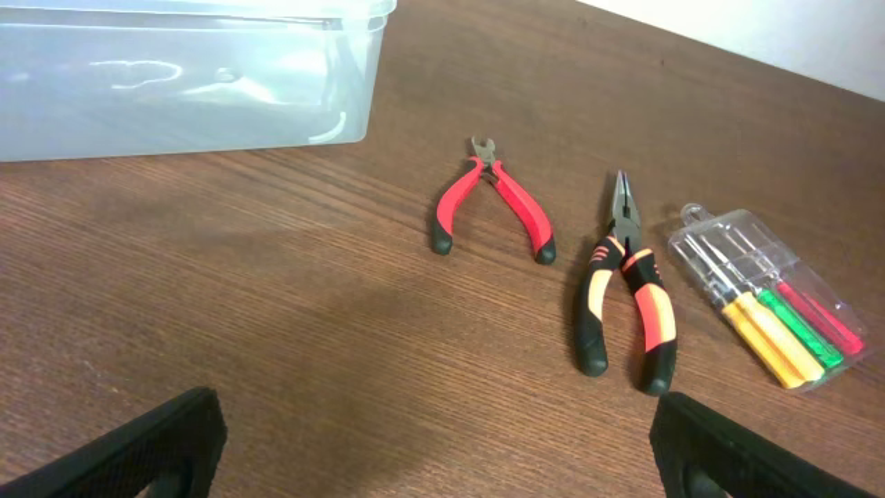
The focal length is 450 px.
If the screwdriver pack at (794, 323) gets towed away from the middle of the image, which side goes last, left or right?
left

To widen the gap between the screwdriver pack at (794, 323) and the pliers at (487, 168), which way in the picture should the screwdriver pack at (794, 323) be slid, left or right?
right

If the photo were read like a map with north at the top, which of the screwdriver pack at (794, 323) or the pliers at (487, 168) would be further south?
the screwdriver pack

